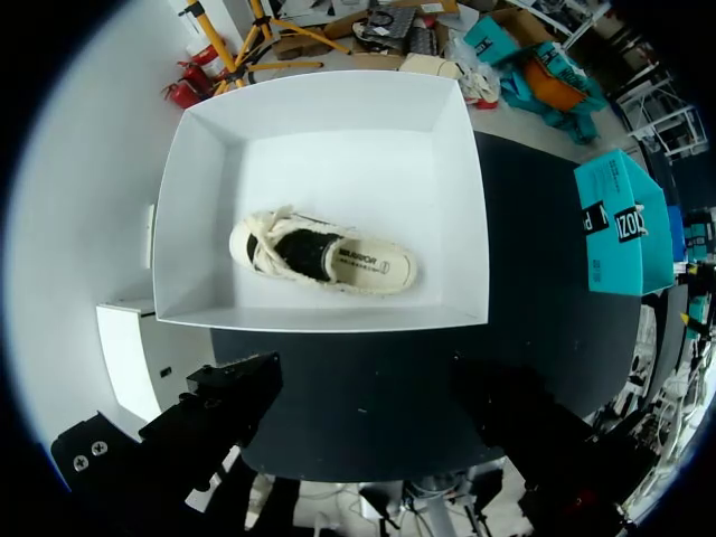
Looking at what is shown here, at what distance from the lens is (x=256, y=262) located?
0.895ft

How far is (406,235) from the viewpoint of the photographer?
0.343 m

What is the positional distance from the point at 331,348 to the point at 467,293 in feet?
0.689

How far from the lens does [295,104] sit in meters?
0.259

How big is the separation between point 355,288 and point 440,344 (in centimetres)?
17.4

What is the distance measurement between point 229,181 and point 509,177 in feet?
1.636

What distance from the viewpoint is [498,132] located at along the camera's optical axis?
109.9cm

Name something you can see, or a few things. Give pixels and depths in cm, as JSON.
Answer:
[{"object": "cream low-top canvas shoe", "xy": [326, 255], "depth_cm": 25.8}]

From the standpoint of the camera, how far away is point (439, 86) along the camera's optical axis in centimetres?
21.7

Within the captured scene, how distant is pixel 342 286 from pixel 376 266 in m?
0.068

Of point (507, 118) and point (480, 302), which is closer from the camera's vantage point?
point (480, 302)

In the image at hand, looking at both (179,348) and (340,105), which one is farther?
(179,348)

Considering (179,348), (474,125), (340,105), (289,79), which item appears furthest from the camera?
(474,125)

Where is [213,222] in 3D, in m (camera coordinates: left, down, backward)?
(0.256, -0.089, -0.332)

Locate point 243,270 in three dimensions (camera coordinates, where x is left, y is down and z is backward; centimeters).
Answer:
(19.3, -0.8, -34.1)

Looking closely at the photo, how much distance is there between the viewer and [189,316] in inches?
9.72

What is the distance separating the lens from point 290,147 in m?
0.339

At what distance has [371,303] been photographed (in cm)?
34.4
